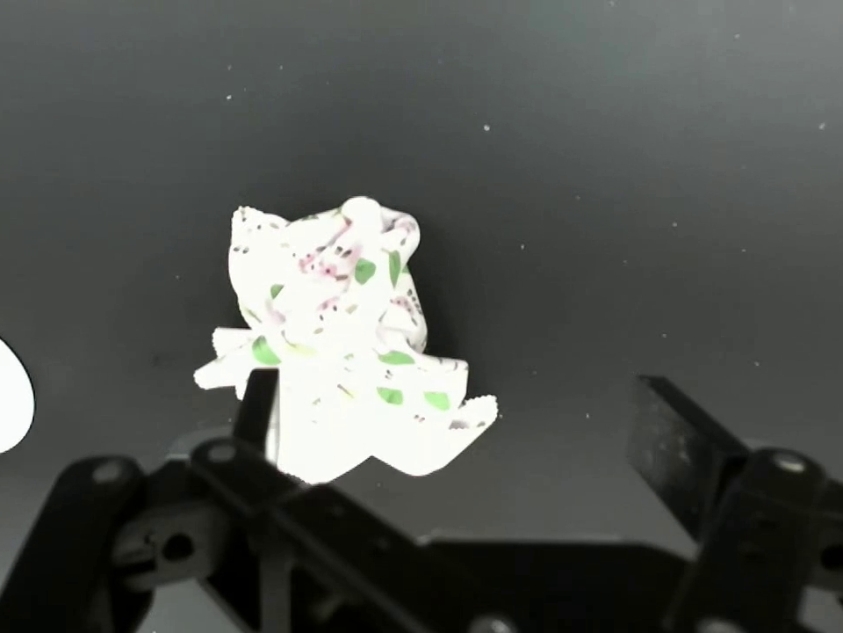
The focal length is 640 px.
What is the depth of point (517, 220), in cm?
31.2
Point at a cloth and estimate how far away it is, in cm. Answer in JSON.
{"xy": [322, 284], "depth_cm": 29.5}
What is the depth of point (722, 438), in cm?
12.8
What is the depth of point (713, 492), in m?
0.126
